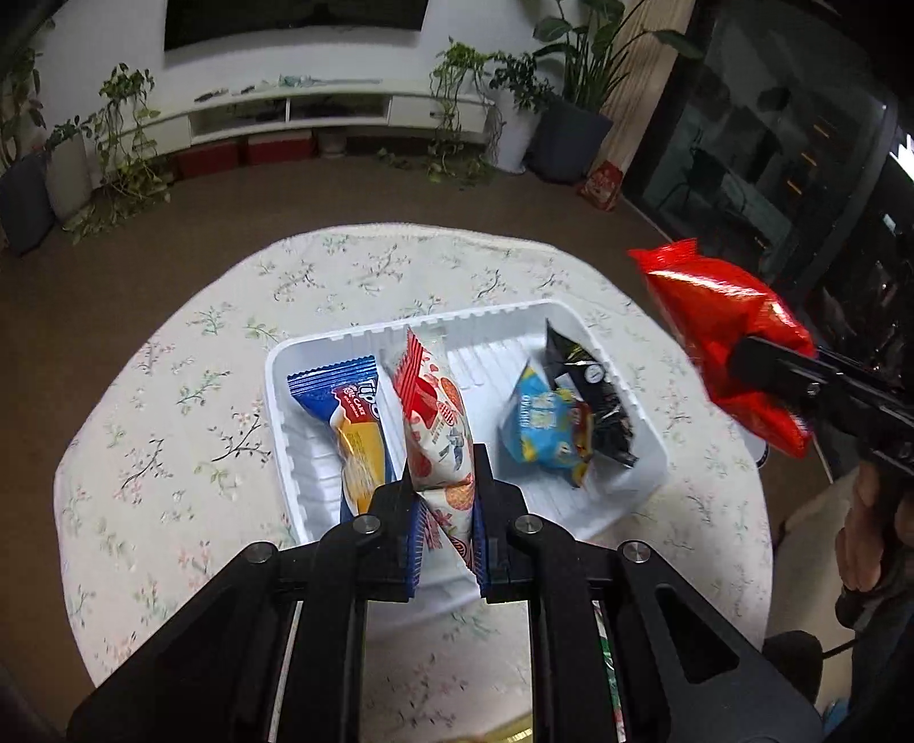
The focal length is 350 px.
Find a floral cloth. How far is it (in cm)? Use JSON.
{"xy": [166, 480], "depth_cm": 20.2}
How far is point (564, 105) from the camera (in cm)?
163.7
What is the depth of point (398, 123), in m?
1.623
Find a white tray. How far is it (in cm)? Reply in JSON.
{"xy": [490, 344], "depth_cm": 34.9}
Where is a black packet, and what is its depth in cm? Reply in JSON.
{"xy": [566, 357], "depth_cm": 31.8}
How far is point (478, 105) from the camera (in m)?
1.640
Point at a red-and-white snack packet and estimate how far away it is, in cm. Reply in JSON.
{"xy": [436, 427], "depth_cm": 9.0}
